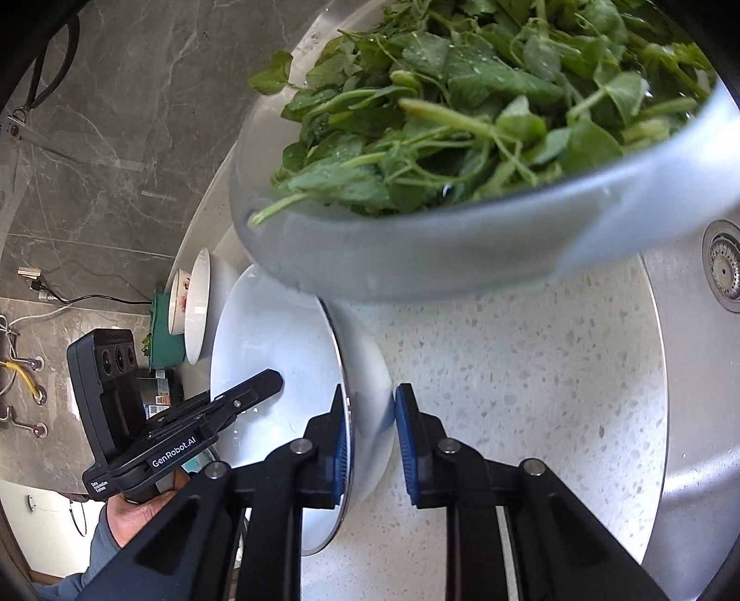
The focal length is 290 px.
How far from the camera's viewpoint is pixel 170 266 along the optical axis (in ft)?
1.55

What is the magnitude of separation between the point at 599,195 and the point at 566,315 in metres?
0.09

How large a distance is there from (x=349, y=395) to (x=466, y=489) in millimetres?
49

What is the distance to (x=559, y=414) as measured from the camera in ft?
0.28

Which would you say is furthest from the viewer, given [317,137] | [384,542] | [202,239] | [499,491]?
[202,239]

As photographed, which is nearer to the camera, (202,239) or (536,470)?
(536,470)

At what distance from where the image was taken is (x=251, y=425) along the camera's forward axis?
183mm

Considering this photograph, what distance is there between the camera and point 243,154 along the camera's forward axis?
119 millimetres

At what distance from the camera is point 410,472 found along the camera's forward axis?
76 millimetres

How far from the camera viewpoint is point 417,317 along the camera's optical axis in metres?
0.14

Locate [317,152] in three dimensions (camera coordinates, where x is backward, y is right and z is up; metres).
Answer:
(-0.099, -0.021, 0.067)

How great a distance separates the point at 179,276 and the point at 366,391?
41.3cm

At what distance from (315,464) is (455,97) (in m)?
0.12

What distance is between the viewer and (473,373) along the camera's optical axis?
0.11 m

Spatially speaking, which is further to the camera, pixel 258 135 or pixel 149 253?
pixel 149 253

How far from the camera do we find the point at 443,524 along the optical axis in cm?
11.0

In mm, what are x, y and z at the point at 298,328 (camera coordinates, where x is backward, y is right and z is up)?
(-183, -47, -5)
